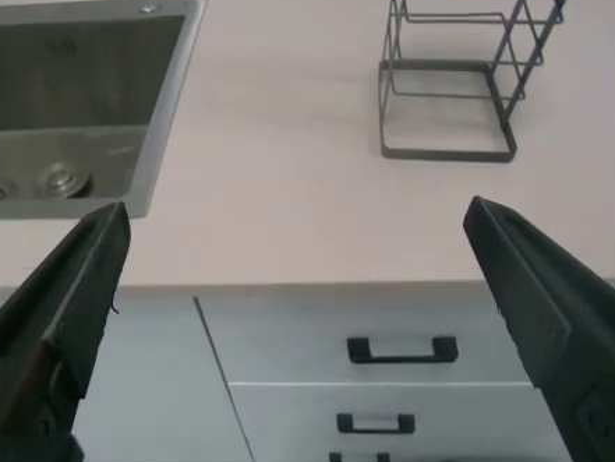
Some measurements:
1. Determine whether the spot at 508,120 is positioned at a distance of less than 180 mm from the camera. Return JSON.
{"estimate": false}
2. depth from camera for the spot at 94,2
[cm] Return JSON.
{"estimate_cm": 61.2}
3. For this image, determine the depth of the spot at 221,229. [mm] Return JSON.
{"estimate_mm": 363}
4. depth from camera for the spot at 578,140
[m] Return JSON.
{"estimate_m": 0.437}
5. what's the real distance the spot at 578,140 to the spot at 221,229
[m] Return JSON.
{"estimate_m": 0.338}
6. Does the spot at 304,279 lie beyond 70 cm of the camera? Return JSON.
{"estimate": false}
